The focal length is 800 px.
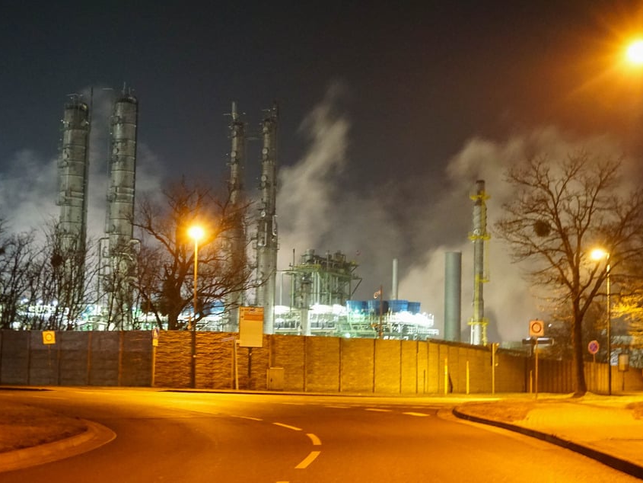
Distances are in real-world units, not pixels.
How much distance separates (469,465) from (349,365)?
32355mm

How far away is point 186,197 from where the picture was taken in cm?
5349

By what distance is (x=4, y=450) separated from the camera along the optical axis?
12.7 m

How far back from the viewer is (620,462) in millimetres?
11832

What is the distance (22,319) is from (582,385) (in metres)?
46.7

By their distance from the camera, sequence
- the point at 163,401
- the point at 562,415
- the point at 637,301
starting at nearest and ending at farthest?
the point at 562,415 < the point at 163,401 < the point at 637,301

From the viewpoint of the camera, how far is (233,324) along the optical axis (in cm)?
7908

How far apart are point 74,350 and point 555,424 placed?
28802 millimetres

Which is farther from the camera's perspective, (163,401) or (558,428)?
(163,401)

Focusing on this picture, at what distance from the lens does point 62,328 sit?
213ft

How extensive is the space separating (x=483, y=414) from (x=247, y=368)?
20.2 m

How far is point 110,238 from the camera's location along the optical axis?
231 ft

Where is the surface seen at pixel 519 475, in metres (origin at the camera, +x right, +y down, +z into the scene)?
(2.77, 3.27, 11.15)

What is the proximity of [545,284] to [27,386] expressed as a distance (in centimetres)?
2519

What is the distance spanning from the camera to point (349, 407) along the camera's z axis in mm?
26879

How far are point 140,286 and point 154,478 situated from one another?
42952mm

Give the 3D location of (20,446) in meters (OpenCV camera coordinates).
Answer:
(-4.98, 3.38, 13.29)

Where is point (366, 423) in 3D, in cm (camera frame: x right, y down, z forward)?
(110, 447, 1958)

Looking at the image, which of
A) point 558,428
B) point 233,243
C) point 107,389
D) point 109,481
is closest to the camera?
point 109,481

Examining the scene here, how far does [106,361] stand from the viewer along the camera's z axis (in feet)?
130

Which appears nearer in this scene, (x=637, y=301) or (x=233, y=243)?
(x=637, y=301)

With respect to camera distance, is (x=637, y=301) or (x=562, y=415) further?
(x=637, y=301)

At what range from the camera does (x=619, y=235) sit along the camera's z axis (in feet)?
116
